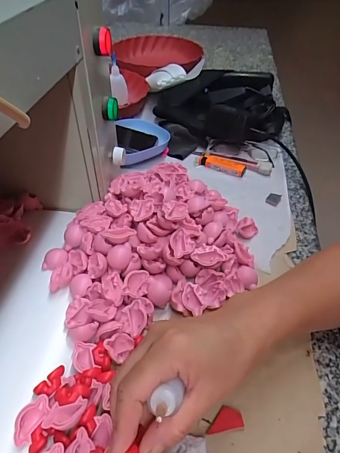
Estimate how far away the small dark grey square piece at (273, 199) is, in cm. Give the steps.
Edge pixels: (266, 197), (280, 201)
True span ~ 2.2 cm
Span in the image = sqrt((280 - 266)**2 + (201 - 197)**2) = 15 px
Focal length ~ 330 px
Distance = focal length * true span / span in the image = 330 * 2.2 / 15 = 48.4 cm
